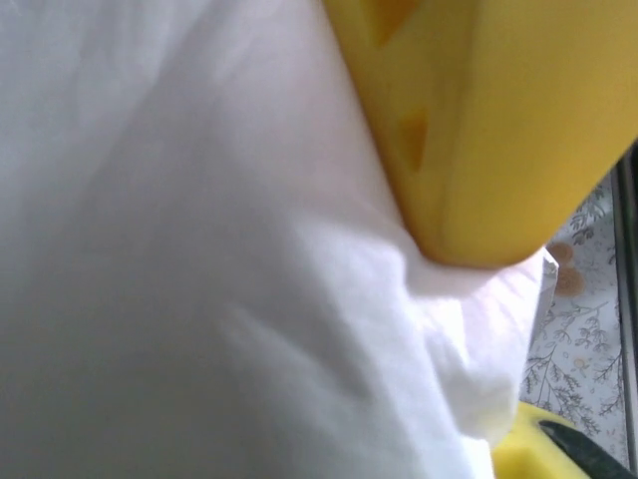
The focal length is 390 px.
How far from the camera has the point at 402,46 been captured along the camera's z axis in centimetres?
3.8

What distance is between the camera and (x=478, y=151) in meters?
0.035

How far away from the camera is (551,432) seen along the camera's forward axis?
2.40 inches

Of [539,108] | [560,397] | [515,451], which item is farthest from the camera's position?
[560,397]

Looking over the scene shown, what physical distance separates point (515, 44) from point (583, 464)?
5.6 centimetres

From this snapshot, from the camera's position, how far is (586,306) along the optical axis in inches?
17.07

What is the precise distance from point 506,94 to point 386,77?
0.042 feet

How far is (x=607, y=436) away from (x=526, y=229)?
44.9 centimetres

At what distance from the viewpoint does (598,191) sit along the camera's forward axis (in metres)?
0.504

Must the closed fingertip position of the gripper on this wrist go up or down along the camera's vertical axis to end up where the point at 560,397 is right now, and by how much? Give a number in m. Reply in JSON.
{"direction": "down", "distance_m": 0.127}

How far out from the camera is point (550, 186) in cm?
3.8

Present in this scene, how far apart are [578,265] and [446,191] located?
517 mm

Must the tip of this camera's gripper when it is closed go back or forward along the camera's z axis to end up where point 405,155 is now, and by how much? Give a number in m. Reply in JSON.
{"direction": "back", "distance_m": 0.052}

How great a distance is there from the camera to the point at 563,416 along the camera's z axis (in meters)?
0.384

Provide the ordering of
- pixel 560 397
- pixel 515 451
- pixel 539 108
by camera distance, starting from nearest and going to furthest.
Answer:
pixel 539 108 → pixel 515 451 → pixel 560 397

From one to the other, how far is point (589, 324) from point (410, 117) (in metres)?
0.488

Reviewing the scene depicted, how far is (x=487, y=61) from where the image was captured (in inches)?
1.26

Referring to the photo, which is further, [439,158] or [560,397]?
[560,397]

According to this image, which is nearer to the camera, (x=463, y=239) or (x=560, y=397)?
(x=463, y=239)

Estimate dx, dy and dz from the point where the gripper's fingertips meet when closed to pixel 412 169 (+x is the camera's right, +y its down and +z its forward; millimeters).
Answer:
(8, -42, -53)

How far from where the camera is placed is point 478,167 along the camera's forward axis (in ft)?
0.119

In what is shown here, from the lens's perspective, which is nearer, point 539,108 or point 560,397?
point 539,108

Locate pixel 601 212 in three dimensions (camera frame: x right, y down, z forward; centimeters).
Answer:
(35.5, -3.6, 48.9)

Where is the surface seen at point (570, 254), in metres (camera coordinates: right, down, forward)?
(0.304, 0.018, 0.472)

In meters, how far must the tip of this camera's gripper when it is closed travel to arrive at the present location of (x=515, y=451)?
0.045

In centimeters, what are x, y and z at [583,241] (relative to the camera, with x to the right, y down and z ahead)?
(32.3, 0.2, 47.5)
